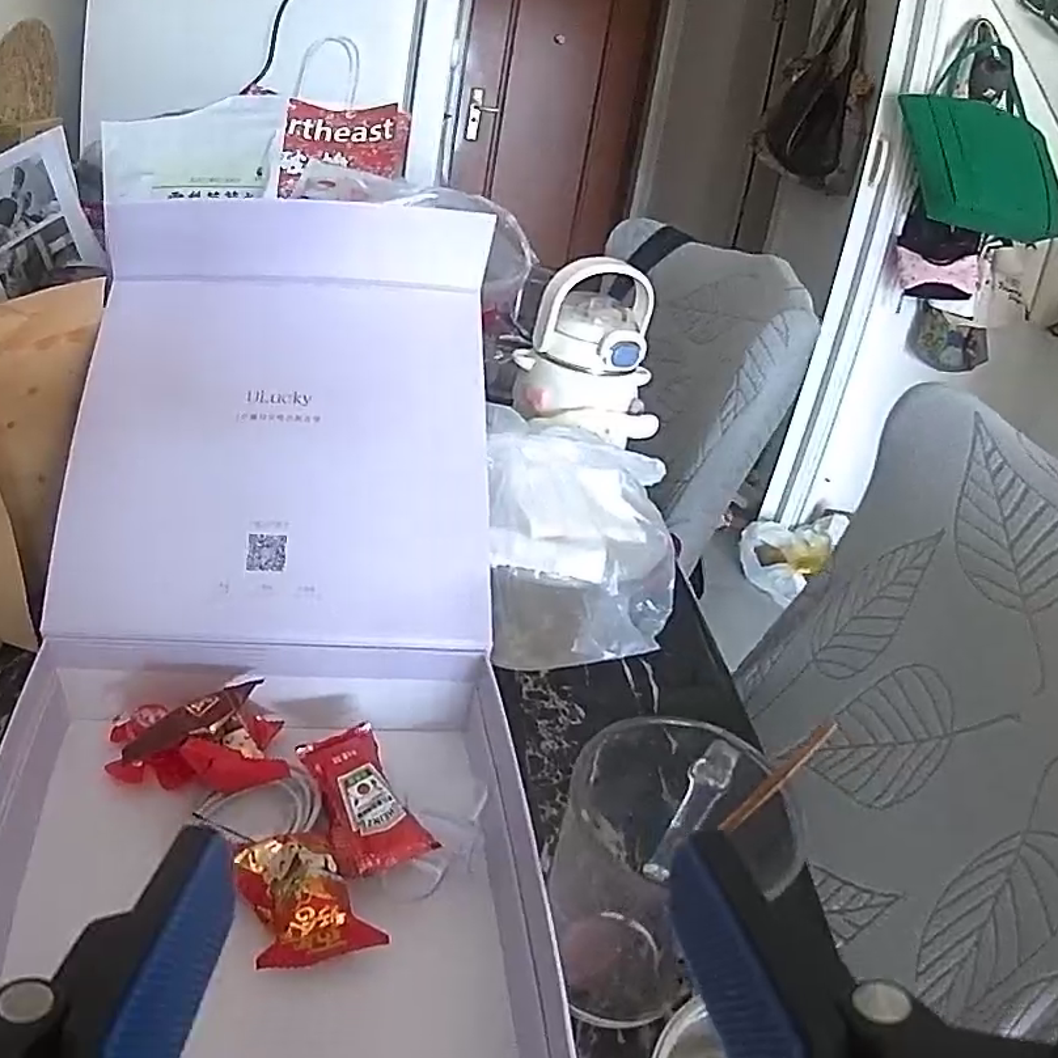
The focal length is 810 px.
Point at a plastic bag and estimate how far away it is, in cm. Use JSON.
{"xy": [582, 550], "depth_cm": 41.5}
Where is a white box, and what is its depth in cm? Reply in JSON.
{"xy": [291, 355], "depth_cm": 42.3}
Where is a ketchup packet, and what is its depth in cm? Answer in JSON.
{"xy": [377, 833], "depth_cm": 33.3}
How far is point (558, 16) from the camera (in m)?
2.995
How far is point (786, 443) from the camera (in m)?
2.006
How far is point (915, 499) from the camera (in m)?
0.494
